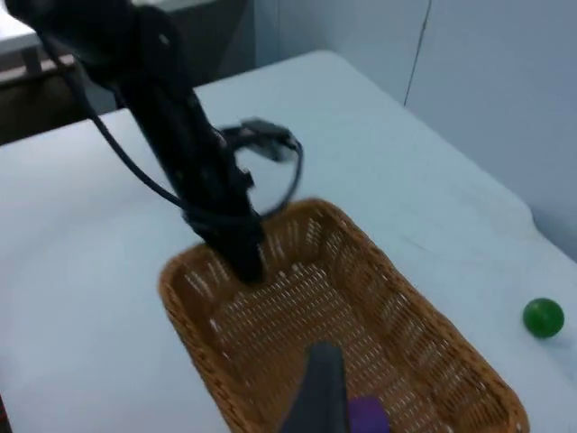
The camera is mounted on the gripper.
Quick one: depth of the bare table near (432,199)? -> 31.6 in
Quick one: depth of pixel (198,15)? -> 50.7 in
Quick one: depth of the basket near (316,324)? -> 24.0 in
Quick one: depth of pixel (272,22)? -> 48.6 in
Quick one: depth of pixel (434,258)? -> 28.5 in
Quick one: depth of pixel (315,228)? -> 25.2 in
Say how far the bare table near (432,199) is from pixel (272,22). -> 25.6 in
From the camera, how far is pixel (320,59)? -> 41.5 in
